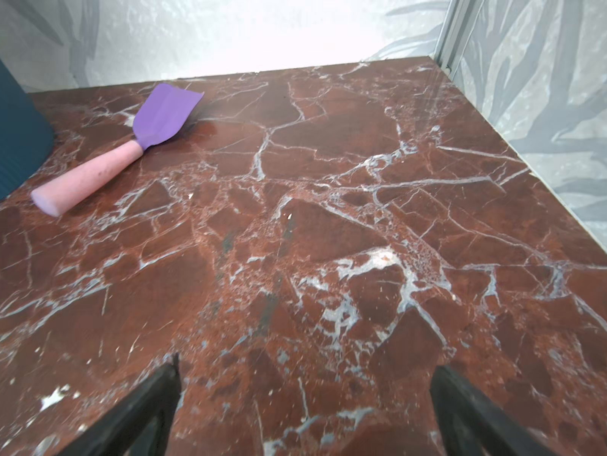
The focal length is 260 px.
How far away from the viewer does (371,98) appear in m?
0.344

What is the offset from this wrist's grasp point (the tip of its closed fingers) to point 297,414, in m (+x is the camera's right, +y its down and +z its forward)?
(-0.002, 0.051, 0.055)

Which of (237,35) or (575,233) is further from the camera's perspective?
(237,35)

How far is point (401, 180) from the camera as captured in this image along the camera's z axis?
0.839 feet

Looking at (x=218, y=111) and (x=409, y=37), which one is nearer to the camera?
(x=218, y=111)

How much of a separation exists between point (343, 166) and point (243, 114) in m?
0.153

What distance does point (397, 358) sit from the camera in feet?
0.539

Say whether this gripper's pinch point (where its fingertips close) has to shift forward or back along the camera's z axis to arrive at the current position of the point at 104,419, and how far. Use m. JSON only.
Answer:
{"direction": "back", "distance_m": 0.027}

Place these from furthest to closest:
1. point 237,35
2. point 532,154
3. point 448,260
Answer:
point 237,35
point 532,154
point 448,260

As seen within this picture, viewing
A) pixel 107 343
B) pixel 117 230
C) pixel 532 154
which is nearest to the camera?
pixel 107 343

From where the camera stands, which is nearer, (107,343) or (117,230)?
(107,343)

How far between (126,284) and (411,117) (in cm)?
33.9

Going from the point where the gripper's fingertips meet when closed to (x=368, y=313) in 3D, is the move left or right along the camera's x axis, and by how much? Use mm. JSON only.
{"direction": "right", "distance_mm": 48}

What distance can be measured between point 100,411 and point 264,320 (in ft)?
0.351

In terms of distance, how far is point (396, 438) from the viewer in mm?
142

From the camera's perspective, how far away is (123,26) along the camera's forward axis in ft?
1.230

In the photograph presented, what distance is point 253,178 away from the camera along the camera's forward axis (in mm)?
263

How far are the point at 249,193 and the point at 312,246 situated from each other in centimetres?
8.4

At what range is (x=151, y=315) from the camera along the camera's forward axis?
0.607 ft

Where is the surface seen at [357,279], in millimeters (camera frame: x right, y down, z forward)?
(41, 37, 197)

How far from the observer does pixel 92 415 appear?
15.0 centimetres

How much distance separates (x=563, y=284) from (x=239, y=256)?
0.246 metres

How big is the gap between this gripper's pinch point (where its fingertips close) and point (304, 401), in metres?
0.075

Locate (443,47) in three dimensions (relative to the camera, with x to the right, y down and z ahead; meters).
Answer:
(0.225, -0.271, 0.415)

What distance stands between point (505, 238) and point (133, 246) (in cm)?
31.4

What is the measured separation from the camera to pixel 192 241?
22.1cm

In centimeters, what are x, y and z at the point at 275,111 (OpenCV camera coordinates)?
(-3.7, -14.1, 33.3)
